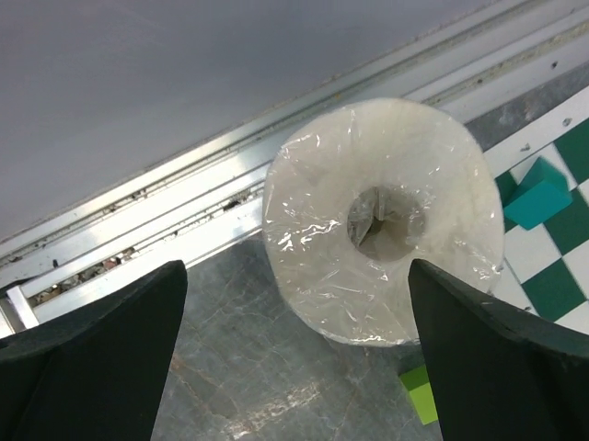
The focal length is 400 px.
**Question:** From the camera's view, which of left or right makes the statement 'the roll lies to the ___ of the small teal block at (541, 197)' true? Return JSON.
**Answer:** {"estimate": "left"}

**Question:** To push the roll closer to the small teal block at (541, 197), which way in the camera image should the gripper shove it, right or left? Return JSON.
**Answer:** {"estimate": "right"}

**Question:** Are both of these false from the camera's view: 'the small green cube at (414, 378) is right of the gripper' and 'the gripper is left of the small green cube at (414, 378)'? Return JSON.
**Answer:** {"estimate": "no"}

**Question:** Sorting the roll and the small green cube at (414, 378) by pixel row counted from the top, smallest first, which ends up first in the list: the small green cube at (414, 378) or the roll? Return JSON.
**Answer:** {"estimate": "the roll"}

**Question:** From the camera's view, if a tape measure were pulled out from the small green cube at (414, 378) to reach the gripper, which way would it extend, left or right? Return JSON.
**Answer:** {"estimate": "left"}

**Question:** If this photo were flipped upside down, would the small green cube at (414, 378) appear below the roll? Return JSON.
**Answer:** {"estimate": "no"}

